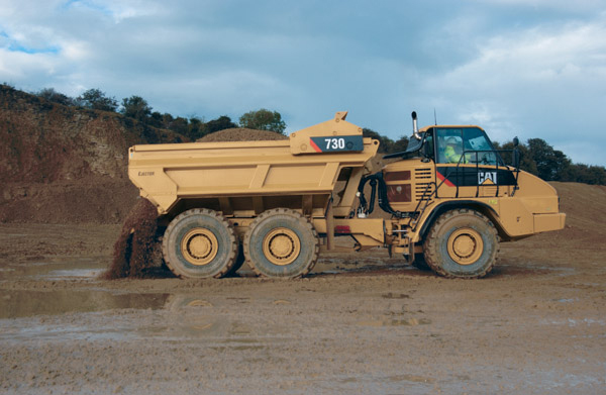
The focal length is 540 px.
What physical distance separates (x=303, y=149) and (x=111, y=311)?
13.8ft

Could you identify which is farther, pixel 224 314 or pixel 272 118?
pixel 272 118

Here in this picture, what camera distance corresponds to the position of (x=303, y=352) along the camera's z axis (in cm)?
491

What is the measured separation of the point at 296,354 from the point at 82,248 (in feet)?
39.3

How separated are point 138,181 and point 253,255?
2327 mm

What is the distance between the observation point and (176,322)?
6.04 metres

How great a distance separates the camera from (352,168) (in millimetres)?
9773

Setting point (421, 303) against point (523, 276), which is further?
point (523, 276)

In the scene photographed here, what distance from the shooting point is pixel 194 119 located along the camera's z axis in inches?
1619

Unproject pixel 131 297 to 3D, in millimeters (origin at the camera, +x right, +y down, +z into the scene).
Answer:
(-2456, 1435, 7762)

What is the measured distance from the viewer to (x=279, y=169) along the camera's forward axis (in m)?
9.43

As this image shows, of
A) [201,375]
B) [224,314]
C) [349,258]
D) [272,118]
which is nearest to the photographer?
[201,375]

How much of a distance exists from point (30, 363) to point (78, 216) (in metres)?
19.7

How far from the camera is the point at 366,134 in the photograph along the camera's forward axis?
3397 centimetres

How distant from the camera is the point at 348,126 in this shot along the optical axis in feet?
31.1

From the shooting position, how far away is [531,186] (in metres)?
9.84

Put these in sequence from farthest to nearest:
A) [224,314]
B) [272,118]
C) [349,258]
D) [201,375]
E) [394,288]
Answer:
[272,118], [349,258], [394,288], [224,314], [201,375]

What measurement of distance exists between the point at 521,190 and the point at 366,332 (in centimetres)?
558

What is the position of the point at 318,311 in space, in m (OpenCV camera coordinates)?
(0.19, 1.41, 6.66)

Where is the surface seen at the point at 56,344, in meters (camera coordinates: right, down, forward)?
(-2.34, 1.39, 5.12)

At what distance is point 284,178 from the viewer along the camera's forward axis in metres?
9.45

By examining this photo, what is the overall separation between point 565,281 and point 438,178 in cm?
274

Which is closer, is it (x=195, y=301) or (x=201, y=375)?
(x=201, y=375)
